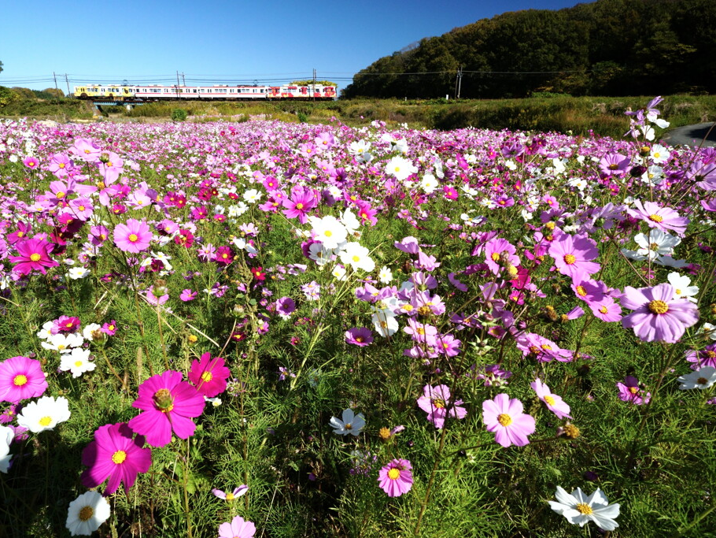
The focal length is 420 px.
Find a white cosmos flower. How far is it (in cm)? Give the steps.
Location: (585, 508)
Opposite edges: (548, 501), (618, 516)
Size in the image = √((618 − 548)² + (516 − 501)²) = 72 px
Actual size ≈ 7.3 cm
Depth = focal length × actual size / size in the image = 420 × 7.3 / 72 = 42.6 cm
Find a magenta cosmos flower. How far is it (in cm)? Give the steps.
Location: (166, 408)
Opposite edges: (146, 440), (184, 380)
Size in the image = √((184 − 146)² + (440 − 380)²) = 71 px
Actual size ≈ 7.1 cm
Depth = focal length × actual size / size in the image = 420 × 7.1 / 71 = 42.0 cm
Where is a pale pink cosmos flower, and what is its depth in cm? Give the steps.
Location: (658, 313)
Opposite edges: (619, 301), (696, 322)
Size in the image = √((696 − 619)² + (322 − 301)²) = 80 px
Actual size ≈ 8.3 cm
Depth = focal length × actual size / size in the image = 420 × 8.3 / 80 = 43.6 cm
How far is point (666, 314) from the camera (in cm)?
43.2
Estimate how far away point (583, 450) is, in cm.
47.0
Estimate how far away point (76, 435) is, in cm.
47.0
